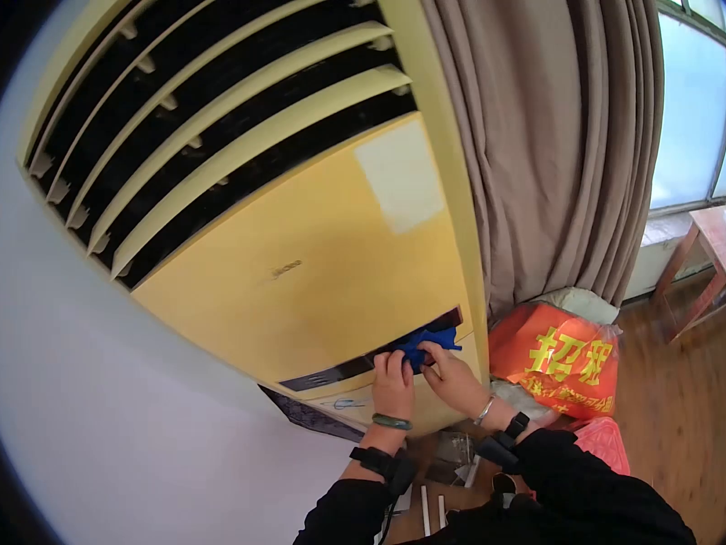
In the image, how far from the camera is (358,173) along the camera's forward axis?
0.779 ft

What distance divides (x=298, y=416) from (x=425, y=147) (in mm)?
767

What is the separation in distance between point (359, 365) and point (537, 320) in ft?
1.974

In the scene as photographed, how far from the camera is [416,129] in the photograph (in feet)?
0.729

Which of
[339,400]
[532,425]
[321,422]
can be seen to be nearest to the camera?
[532,425]

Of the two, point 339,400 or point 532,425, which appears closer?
point 532,425

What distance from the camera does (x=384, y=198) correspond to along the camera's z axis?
263 mm

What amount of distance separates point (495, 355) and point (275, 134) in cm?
90.0

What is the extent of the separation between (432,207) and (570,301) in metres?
0.885

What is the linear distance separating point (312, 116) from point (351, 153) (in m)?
0.048

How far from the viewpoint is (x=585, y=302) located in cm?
82.6

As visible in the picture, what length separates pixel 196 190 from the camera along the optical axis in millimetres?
218

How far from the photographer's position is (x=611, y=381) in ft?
2.320

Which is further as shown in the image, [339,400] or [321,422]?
[321,422]

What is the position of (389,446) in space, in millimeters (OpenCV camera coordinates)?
(35, 265, 365)

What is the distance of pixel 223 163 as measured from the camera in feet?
0.705

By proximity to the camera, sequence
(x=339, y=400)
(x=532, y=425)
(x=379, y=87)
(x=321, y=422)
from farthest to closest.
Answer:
1. (x=321, y=422)
2. (x=339, y=400)
3. (x=532, y=425)
4. (x=379, y=87)

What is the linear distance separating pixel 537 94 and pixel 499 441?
66.7cm

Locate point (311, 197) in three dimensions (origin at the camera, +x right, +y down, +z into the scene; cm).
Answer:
(-4.8, -6.8, 24.6)

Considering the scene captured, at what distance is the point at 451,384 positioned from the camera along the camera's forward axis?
0.404m

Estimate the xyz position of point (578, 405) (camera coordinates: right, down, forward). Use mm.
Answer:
(841, 541, 766)

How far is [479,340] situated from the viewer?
63.9 cm
